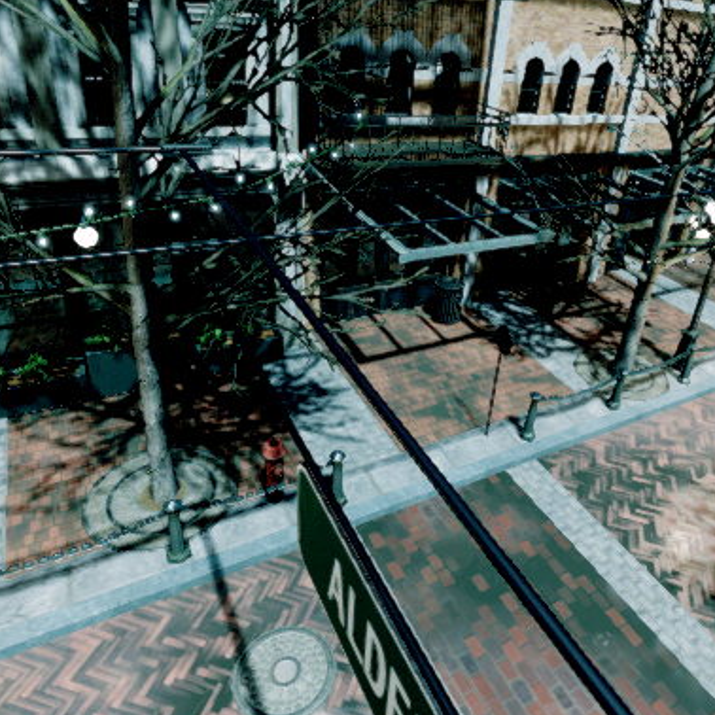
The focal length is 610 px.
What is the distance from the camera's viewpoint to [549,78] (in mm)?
11574

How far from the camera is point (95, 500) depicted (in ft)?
28.6

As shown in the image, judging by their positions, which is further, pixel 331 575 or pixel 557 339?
pixel 557 339

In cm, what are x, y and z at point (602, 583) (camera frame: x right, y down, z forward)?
(318, 288, 768)

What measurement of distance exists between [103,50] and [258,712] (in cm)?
645

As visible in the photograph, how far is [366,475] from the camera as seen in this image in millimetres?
9094

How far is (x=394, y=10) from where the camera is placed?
974 cm

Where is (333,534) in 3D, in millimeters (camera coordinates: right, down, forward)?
(-55, 538, 1969)

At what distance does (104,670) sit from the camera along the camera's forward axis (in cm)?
699

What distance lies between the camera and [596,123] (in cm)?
1268

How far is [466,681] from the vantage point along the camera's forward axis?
6.72 meters

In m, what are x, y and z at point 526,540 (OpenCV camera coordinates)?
(2.36, 2.46, 8.26)

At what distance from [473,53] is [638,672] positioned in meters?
10.1

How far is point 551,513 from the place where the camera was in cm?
865

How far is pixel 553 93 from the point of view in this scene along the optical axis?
11816mm

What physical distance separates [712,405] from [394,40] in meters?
8.95

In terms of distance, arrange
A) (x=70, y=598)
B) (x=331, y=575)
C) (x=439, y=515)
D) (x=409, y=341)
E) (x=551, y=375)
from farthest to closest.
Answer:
(x=409, y=341), (x=551, y=375), (x=439, y=515), (x=70, y=598), (x=331, y=575)

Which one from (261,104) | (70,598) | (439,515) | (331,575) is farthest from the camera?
(261,104)

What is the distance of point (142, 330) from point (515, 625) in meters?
5.48

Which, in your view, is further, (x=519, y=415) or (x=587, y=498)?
(x=519, y=415)

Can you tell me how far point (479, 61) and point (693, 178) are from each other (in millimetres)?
8247

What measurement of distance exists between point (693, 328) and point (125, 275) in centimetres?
1037

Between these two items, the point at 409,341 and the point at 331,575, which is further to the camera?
the point at 409,341
